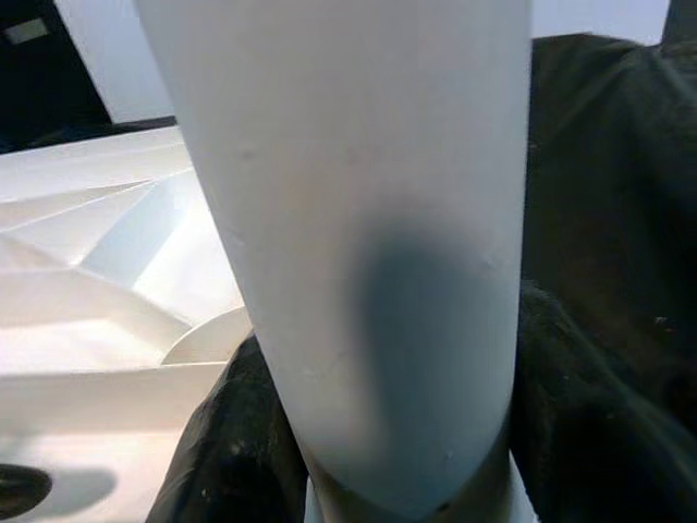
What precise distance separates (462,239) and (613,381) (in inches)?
1.15

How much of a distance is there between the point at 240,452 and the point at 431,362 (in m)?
0.028

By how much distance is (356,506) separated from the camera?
0.210ft

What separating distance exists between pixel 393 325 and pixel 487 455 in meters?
0.028

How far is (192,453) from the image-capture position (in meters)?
0.058

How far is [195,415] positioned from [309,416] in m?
0.020

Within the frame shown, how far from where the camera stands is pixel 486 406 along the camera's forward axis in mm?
58

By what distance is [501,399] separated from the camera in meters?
0.060

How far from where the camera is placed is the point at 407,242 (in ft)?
0.162

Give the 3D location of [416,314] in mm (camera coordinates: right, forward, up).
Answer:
(8, 51, -7)

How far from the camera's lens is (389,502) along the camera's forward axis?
61 mm

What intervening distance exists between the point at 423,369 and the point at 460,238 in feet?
0.054

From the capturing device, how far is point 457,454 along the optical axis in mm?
59

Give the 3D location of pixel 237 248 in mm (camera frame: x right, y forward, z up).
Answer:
(-14, 54, 1)

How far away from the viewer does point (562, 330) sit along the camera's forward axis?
64 mm

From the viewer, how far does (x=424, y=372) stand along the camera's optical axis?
5.3 cm

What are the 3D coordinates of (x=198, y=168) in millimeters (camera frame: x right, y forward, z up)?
(-18, 53, 11)

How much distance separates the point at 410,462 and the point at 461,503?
1.3 cm
